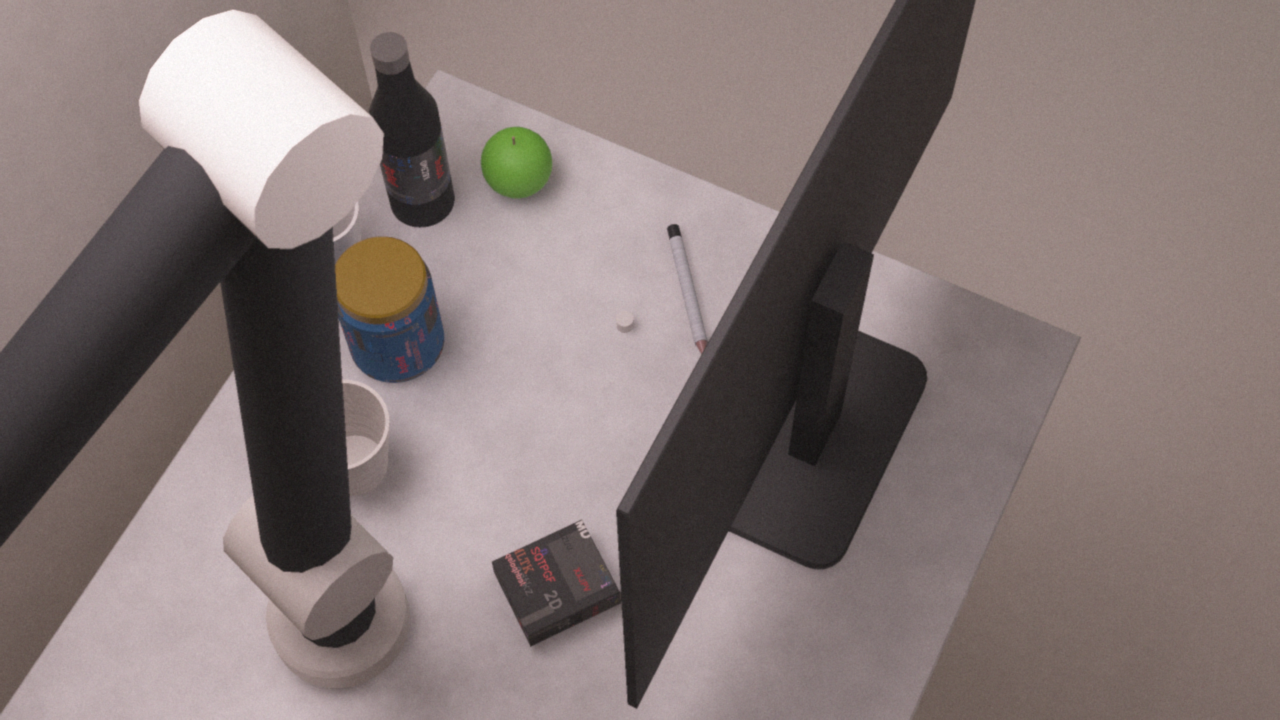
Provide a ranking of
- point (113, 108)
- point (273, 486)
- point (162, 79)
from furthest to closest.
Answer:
point (113, 108)
point (273, 486)
point (162, 79)

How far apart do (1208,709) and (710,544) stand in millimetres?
1103

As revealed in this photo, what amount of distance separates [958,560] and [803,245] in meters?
0.44

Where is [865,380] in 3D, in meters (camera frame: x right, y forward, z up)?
(0.195, 1.553, -0.018)

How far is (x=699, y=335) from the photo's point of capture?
1.57 metres

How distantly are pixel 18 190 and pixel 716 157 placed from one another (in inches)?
53.04

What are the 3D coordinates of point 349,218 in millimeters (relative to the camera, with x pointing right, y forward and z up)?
(-256, 1583, 125)

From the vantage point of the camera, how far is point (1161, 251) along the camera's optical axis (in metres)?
2.47

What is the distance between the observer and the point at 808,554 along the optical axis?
4.858 feet

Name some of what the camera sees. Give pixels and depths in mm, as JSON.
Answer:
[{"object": "box", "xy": [556, 582], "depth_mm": 1452}, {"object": "cap", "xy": [624, 321], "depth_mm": 1579}]

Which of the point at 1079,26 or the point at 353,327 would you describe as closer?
the point at 353,327

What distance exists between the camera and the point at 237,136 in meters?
0.89

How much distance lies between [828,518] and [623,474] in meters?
0.18

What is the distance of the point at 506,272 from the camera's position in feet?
5.31

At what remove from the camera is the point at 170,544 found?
150.1cm

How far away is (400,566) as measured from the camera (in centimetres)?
149.0

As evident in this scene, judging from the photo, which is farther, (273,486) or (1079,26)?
(1079,26)

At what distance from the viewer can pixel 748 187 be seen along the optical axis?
252.7 centimetres
